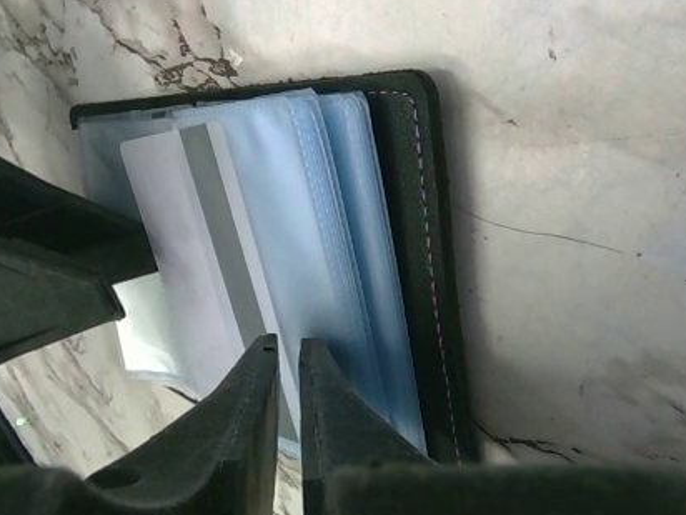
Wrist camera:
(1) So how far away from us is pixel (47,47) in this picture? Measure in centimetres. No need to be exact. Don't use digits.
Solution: Twenty-three centimetres.
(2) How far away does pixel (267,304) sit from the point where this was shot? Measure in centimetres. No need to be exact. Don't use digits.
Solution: Sixteen centimetres.
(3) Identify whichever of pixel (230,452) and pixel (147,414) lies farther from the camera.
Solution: Pixel (147,414).
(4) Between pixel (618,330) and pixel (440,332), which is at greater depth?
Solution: Pixel (440,332).
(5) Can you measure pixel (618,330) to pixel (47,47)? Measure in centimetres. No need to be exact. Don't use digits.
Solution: Twenty-two centimetres.
